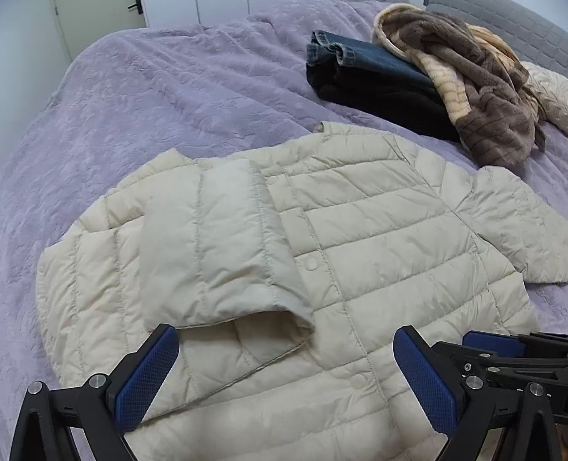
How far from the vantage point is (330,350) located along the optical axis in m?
0.159

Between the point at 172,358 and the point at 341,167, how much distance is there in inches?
8.96

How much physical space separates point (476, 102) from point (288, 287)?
41.7cm

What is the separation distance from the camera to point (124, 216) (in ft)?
0.695

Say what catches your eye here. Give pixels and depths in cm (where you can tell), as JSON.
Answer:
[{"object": "bed", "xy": [157, 105], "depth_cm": 40.7}, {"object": "cream quilted puffer jacket", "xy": [366, 234], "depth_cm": 20.5}, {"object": "cream pillow", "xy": [562, 101]}]

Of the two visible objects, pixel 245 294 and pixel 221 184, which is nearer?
pixel 245 294

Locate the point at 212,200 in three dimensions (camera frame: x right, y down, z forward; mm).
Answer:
(-57, -24, 198)

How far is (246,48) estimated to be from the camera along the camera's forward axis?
574mm

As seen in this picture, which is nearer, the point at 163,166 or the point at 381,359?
the point at 381,359

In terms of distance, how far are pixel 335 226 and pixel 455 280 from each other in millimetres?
122

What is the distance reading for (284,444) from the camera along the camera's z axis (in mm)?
118

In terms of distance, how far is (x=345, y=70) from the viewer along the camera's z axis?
33.5 centimetres

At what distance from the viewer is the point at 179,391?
0.437 feet

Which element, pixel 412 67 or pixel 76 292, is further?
pixel 412 67

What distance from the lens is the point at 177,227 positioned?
0.186 meters

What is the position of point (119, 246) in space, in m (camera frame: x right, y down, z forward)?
(-0.137, 0.011, 0.182)

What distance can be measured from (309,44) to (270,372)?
17.52 inches

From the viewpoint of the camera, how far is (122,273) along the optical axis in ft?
0.569
